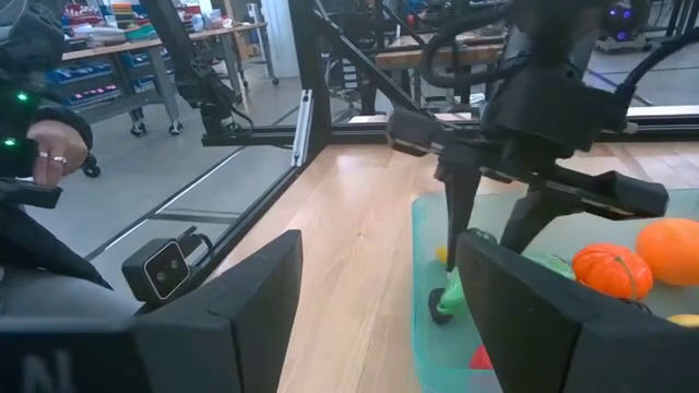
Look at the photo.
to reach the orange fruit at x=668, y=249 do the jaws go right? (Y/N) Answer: Y
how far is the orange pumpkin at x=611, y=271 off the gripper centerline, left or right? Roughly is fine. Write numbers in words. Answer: one hundred ninety millimetres right
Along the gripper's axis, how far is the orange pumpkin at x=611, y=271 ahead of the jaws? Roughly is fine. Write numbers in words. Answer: one hundred thirty-four millimetres
